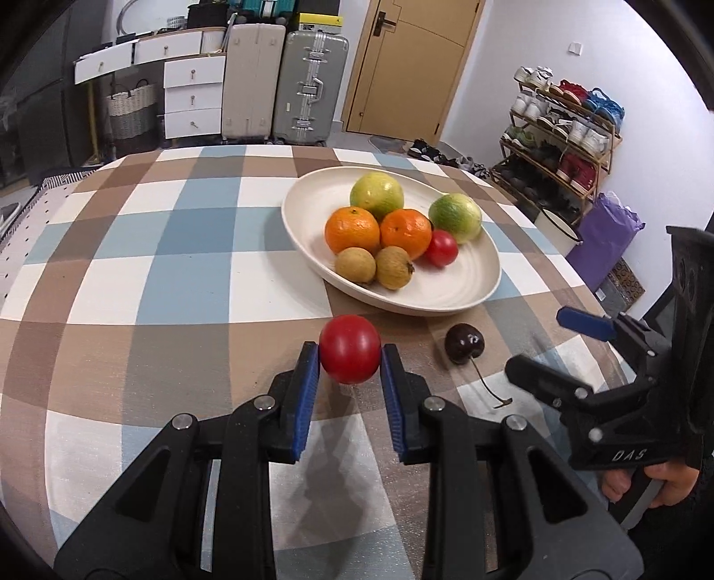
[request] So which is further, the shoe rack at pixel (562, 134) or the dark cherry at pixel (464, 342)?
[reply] shoe rack
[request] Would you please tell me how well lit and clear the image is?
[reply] The scene is well lit and mostly clear, with dark, curved corners from the wide-angle lens.
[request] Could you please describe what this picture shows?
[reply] A gripper is at work over a table with a checked cloth and a plate of fruit, in a room with suitcases, drawers and a shoe rack in the background.
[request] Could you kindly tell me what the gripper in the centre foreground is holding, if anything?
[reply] A small, round red tomato
